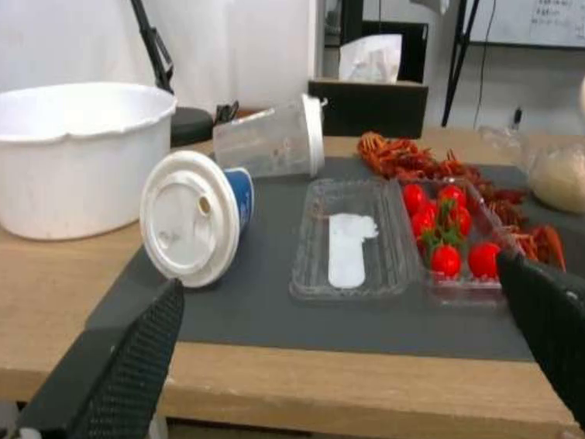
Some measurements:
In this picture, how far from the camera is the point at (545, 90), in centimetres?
about 268.0 cm
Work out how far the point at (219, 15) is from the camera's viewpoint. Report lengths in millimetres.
about 820 mm
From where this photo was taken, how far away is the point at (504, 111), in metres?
about 2.758 m
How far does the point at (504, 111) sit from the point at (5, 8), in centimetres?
about 290.0 cm
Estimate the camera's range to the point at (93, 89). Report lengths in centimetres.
about 55.4 cm
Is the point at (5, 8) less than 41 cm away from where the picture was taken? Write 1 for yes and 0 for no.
0
